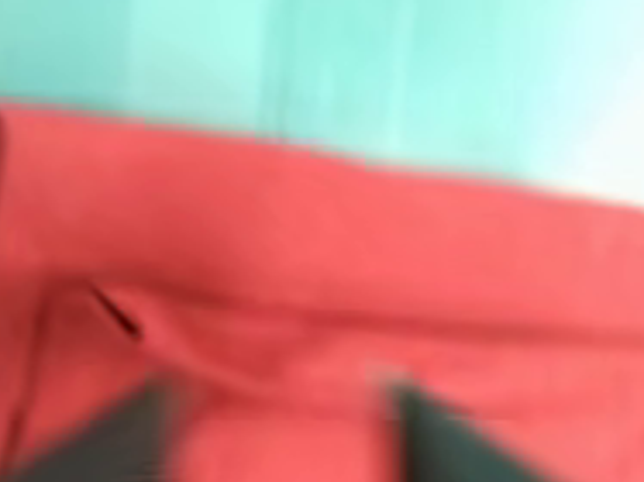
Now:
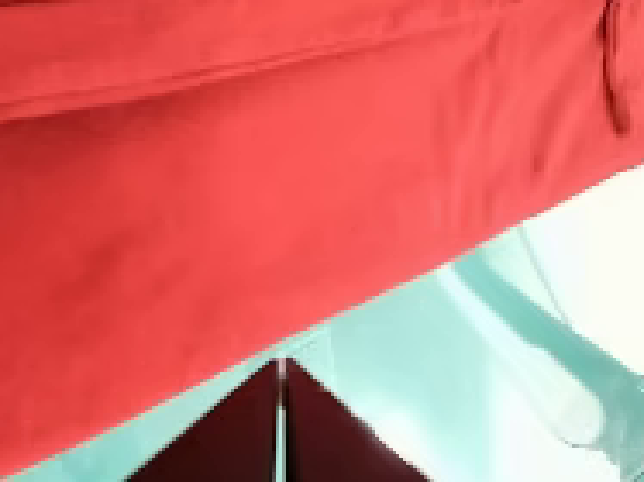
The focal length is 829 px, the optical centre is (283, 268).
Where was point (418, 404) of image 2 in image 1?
out of view
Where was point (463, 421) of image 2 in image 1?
out of view
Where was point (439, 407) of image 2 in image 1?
out of view
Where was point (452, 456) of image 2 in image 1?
out of view
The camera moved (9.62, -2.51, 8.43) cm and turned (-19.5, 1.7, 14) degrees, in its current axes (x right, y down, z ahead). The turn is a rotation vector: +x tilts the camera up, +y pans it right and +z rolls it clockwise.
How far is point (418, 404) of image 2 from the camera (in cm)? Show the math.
In image 1: out of view, so can't triangulate
Depth ~ 40.5 cm
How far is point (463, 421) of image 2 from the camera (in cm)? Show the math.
In image 1: out of view, so can't triangulate
Depth ~ 43.0 cm
